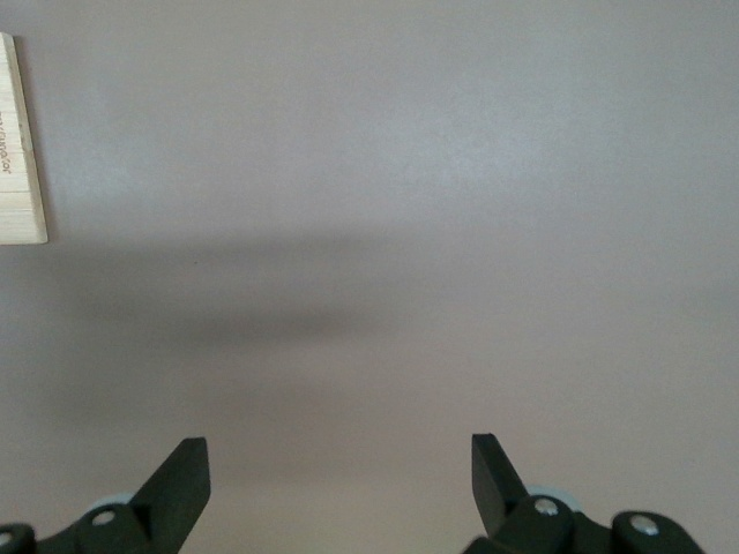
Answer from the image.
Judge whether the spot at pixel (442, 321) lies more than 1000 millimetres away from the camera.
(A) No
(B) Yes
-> (A)
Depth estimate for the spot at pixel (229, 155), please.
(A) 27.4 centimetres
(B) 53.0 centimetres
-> (B)
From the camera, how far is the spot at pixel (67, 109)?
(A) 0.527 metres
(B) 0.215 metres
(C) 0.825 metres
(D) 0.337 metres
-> (A)
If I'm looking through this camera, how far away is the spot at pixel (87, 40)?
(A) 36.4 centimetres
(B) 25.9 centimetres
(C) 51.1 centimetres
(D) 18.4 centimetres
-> (C)
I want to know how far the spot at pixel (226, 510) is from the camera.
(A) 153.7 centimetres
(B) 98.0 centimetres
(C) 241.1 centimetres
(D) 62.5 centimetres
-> (D)
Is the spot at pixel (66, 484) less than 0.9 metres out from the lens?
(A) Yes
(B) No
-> (A)
